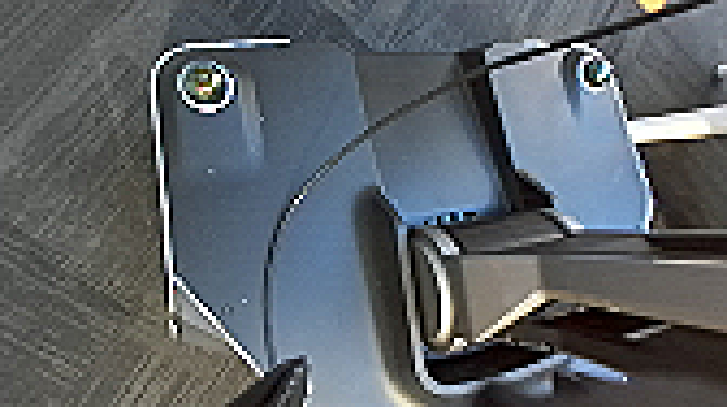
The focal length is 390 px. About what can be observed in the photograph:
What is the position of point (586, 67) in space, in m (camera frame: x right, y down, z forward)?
(0.327, -0.211, 0.553)

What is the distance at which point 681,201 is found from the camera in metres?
1.05

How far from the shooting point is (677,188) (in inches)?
41.54

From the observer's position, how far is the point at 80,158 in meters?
0.61

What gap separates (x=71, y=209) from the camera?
0.60m

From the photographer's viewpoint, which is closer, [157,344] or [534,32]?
[157,344]

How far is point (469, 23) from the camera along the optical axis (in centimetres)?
85.5

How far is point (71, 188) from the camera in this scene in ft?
1.97

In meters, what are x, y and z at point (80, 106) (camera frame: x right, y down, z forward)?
(-0.442, -0.172, 0.612)

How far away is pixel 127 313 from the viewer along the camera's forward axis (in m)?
0.61

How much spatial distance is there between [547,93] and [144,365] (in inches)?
28.77

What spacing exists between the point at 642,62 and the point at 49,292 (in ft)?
4.68

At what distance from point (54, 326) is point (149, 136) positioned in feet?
1.06

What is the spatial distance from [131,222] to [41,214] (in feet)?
0.41

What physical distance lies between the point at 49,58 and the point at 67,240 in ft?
0.94

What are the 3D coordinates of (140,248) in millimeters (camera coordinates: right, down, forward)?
(-352, 56, 624)

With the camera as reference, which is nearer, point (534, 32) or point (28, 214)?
point (28, 214)

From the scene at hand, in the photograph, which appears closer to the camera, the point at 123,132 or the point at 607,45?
the point at 123,132

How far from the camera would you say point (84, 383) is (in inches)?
23.11

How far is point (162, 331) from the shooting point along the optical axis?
2.047 ft

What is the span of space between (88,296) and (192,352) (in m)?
0.18
